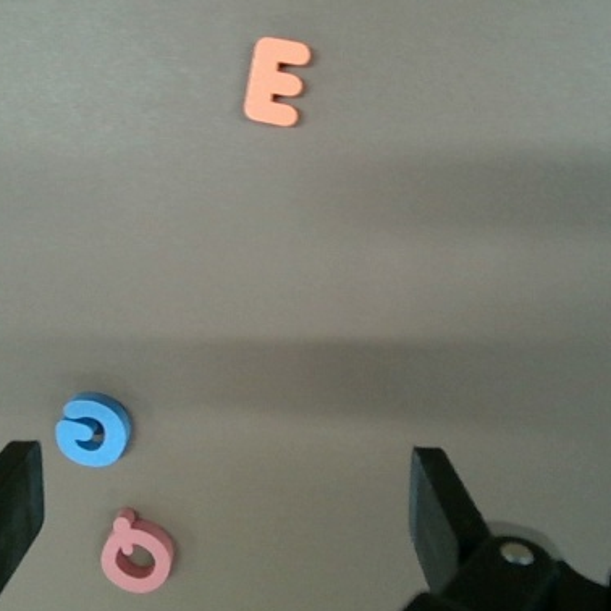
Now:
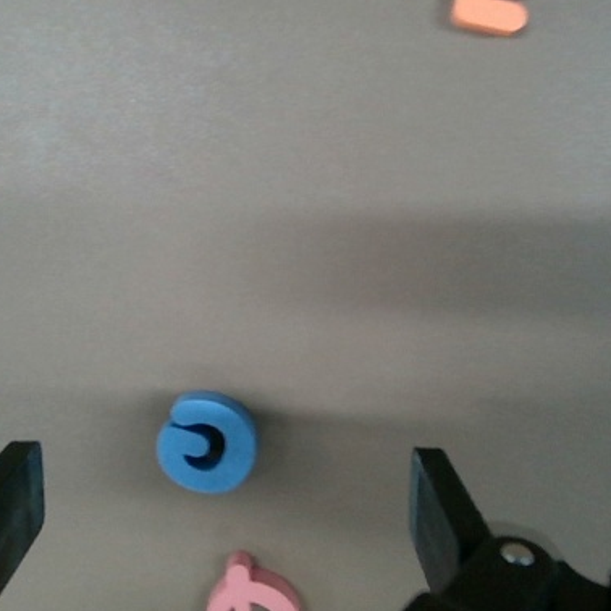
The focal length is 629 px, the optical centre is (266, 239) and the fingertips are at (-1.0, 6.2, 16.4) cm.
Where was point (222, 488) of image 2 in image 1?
[105, 463]
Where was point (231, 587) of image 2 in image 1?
[118, 533]
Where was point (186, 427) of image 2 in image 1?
[75, 419]
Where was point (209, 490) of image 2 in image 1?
[95, 464]
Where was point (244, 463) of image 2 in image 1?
[120, 444]
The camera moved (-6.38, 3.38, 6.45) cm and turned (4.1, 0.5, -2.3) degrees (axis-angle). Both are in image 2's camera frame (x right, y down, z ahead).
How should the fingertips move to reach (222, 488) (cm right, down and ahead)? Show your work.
In image 1: (105, 463)
Lens distortion: small
With the camera's turn undone = (105, 463) rotated by (-4.1, -0.5, 2.3) degrees = (84, 509)
Disparity in x = 84 − 222 = -138 px
Pixels from centre = 84 − 266 = -182 px
Depth = (focal length × move right − pixels from centre × move ahead) ÷ disparity = (629 × (-6.38) − (-182) × 6.45) ÷ (-138) = (-4013.02 − (-1173.9)) ÷ (-138) = -2839.12 ÷ (-138) = 20.6 cm
Right of the camera = (x − centre x) × depth ÷ focal length = (222 − 266) × 20.6 ÷ 629 = -1.4 cm
Down from the camera = (y − centre y) × depth ÷ focal length = (488 − 239) × 20.6 ÷ 629 = 8.2 cm
Offset = (right, down, depth) − fingertips = (-1.4, 8.2, 20.6) − (-1.0, 6.2, 16.4) = (-0.4, 2.0, 4.2) cm
Between the fingers? no
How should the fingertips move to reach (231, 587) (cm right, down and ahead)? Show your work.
In image 1: (118, 533)
Lens distortion: small
With the camera's turn undone = (118, 533) rotated by (-4.1, -0.5, 2.3) degrees = (94, 584)
Disparity in x = 94 − 231 = -137 px
Pixels from centre = 94 − 266 = -172 px
Depth = (focal length × move right − pixels from centre × move ahead) ÷ disparity = (629 × (-6.38) − (-172) × 6.45) ÷ (-137) = (-4013.02 − (-1109.4)) ÷ (-137) = -2903.62 ÷ (-137) = 21.2 cm
Right of the camera ≈ -1.2 cm
Down from the camera ≈ 11.9 cm
Offset = (right, down, depth) − fingertips = (-1.2, 11.9, 21.2) − (-1.0, 6.2, 16.4) = (-0.2, 5.7, 4.8) cm
Between the fingers? no
